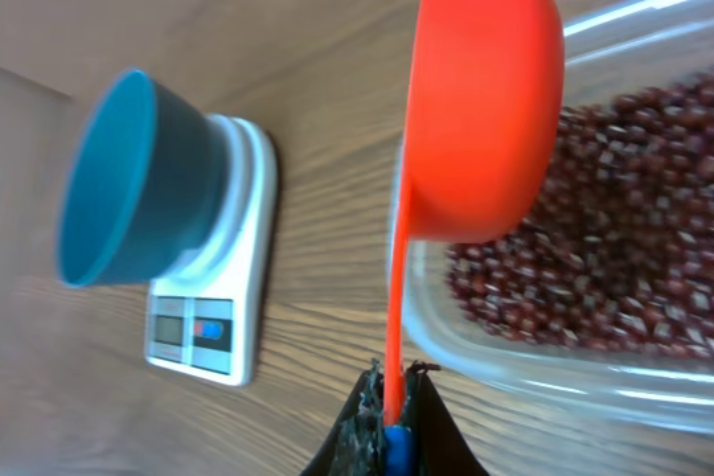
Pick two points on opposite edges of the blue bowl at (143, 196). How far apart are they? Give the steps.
Real size ≈ 13.8 cm
Edge pixels: (120, 284), (172, 92)
Size in the image = sqrt((172 - 120)^2 + (284 - 92)^2) = 199 px
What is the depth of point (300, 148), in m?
0.35
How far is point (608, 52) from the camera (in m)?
0.21
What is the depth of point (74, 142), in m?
0.81
